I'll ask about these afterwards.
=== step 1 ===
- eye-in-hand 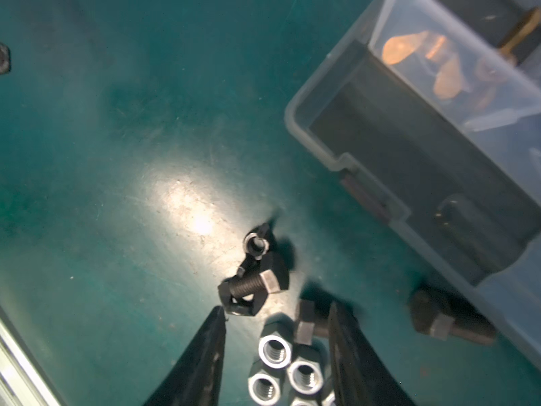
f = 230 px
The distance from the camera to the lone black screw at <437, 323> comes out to 13.1 cm.
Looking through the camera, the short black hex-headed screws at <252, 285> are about 15.6 cm away.
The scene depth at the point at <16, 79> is 19.5 cm.
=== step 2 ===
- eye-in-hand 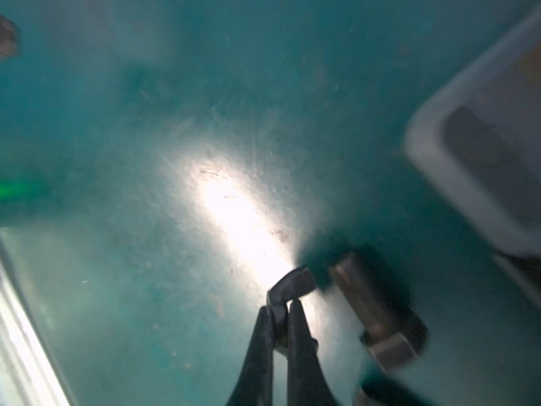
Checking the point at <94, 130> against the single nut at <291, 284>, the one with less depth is the single nut at <291, 284>.
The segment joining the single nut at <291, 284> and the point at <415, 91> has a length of 9.0 cm.
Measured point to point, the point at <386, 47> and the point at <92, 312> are 25.2 cm apart.
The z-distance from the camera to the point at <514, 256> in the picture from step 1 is 13.9 cm.
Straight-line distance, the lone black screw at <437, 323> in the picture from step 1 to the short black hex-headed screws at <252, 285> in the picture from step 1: 10.9 cm.
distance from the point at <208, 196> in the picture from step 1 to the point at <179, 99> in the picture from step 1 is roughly 7.2 cm
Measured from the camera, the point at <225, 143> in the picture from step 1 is 16.6 cm away.
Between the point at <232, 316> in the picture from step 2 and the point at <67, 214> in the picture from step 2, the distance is 15.2 cm.
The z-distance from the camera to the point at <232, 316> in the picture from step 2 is 13.7 cm.
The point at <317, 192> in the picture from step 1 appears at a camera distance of 15.7 cm.
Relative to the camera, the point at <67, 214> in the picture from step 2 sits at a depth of 17.6 cm.
